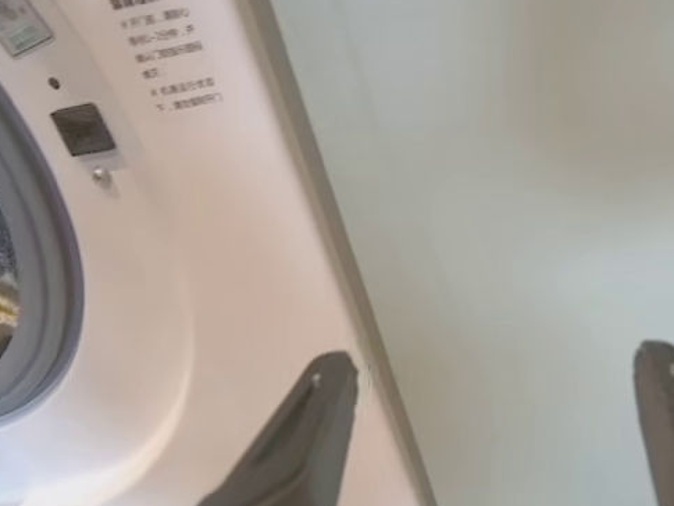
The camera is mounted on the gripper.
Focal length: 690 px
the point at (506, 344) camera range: 13.2 in
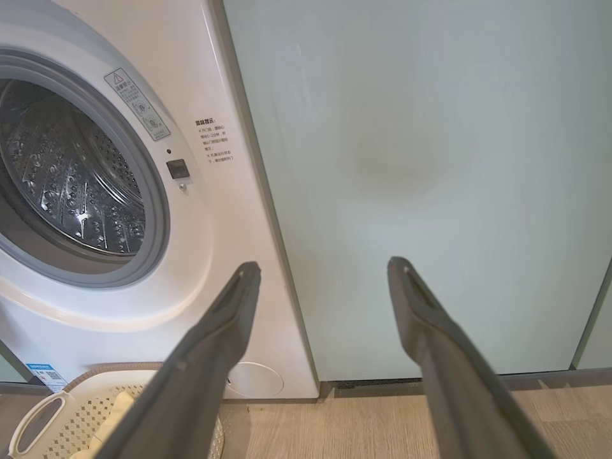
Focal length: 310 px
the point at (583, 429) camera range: 18.6 in
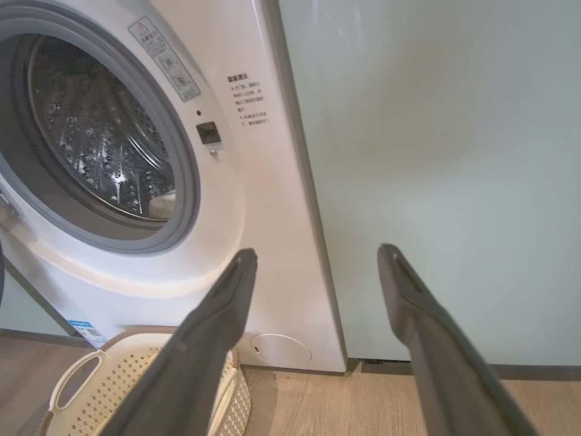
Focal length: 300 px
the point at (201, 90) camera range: 12.3 in
